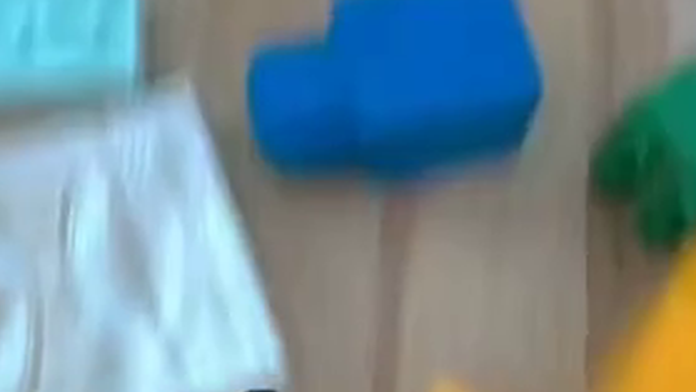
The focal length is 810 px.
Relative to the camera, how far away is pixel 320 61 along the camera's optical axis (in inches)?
6.53

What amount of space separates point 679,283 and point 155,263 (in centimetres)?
10.4

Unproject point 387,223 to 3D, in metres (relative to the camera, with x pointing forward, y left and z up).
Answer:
(0.184, -0.010, -0.006)

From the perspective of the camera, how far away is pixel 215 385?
0.496 feet

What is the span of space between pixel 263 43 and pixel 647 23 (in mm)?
96

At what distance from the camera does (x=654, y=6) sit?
0.205 m

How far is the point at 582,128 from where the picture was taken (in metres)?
0.192

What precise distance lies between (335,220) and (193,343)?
0.149 ft

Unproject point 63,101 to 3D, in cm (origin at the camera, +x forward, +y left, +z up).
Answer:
(19.5, 6.4, 2.1)

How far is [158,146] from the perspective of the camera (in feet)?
0.559

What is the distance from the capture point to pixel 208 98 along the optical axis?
0.195 m

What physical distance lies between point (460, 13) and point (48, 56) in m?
0.089

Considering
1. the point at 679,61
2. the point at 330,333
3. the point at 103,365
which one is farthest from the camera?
the point at 679,61

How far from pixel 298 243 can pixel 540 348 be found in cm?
5.8

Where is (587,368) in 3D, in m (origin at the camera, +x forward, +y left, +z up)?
(0.171, -0.053, -0.038)

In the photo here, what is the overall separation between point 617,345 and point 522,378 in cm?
2.3

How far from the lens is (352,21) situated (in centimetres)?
16.8

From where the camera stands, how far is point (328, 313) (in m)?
0.176

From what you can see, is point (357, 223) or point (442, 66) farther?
point (357, 223)

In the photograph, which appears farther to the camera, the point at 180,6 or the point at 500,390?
the point at 180,6

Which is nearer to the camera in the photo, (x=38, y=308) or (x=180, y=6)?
(x=38, y=308)

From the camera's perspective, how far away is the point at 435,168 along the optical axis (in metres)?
0.183

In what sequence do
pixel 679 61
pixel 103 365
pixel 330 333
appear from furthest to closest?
1. pixel 679 61
2. pixel 330 333
3. pixel 103 365
